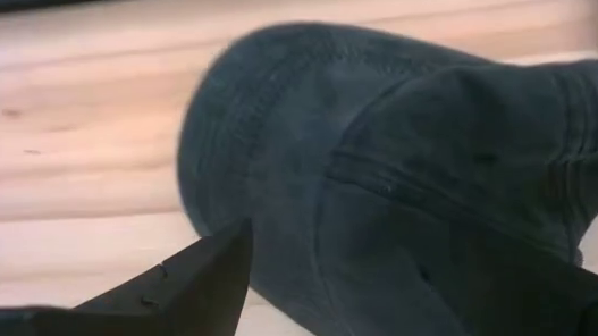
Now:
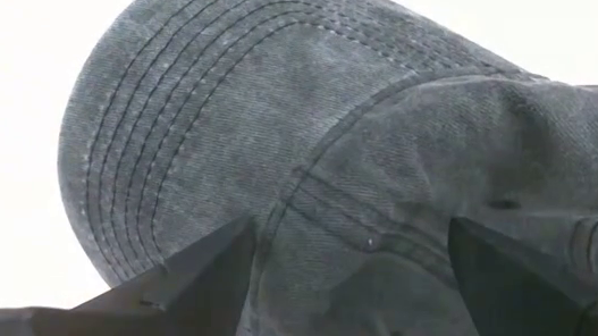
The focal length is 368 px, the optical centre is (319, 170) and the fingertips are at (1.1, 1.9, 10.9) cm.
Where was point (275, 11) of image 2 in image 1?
[303, 53]
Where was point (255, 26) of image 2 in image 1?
[291, 65]
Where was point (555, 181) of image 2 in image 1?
[513, 135]
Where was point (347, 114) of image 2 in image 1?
[361, 109]
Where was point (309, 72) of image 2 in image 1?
[332, 87]
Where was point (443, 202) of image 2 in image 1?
[436, 156]
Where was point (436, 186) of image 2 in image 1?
[429, 145]
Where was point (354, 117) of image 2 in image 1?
[366, 111]
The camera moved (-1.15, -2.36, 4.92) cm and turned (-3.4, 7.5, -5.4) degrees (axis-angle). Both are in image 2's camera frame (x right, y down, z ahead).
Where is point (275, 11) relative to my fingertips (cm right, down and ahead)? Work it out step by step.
Same point in image 1: (303, 53)
Lens distortion: too large to triangulate
Depth ≈ 11.3 cm
Right of the camera = (x - centre x) * depth / focal length = (275 - 319) * 11.3 / 368 = -1.4 cm
Down from the camera = (y - centre y) * depth / focal length = (11 - 170) * 11.3 / 368 = -4.9 cm
From the fingertips = (right, down, depth) - fingertips = (-1.4, -4.9, 11.3) - (1.1, 1.9, 10.9) = (-2.5, -6.8, 0.4) cm
Would closing now pinch that exact spot? no
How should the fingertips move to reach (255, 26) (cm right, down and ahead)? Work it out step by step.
Same point in image 1: (291, 65)
Lens distortion: small
Without the rotation = (291, 65) rotated by (3.4, -7.5, 5.4) degrees = (252, 34)
Parallax in y = 34 - 26 = 8 px, too small to triangulate
Depth ≈ 11.2 cm
Right of the camera = (x - centre x) * depth / focal length = (255 - 319) * 11.2 / 368 = -1.9 cm
Down from the camera = (y - centre y) * depth / focal length = (26 - 170) * 11.2 / 368 = -4.4 cm
From the fingertips = (right, down, depth) - fingertips = (-1.9, -4.4, 11.2) - (1.1, 1.9, 10.9) = (-3.0, -6.3, 0.3) cm
Would closing now pinch that exact spot? no
